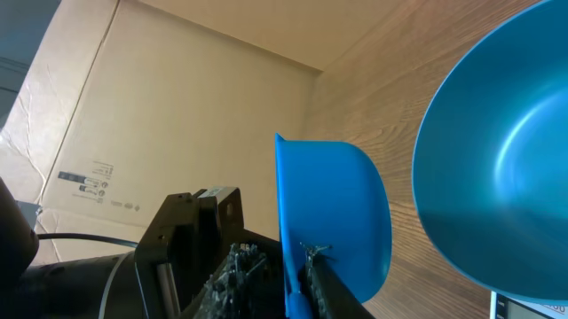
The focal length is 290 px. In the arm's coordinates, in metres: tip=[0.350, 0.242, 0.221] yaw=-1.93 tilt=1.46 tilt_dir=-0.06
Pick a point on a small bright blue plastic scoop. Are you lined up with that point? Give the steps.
Small bright blue plastic scoop: pixel (342, 213)
Going straight down, the gripper lands: right of the image
Offset right in the image ~ 0.007 m (as if seen from straight overhead; perspective puts the point's pixel left of the landing spot)
Offset up in the image ~ 0.022 m
Image right, in the arm's axes = (cos(yaw), sin(yaw)) = (cos(-1.93), sin(-1.93)) = (-0.352, -0.936)
Image up, in the arm's axes = (-sin(yaw), cos(yaw)) = (0.936, -0.352)
Move = offset right * image right + offset up * image up = 0.007 * (-0.352, -0.936) + 0.022 * (0.936, -0.352) = (0.018, -0.014) m
New position = tip + move = (0.350, 0.242) + (0.018, -0.014) = (0.368, 0.228) m
Distance to move = sqrt(0.018**2 + (-0.014)**2) = 0.023 m
Lined up (within 0.02 m)? 0.023 >= 0.02, so no
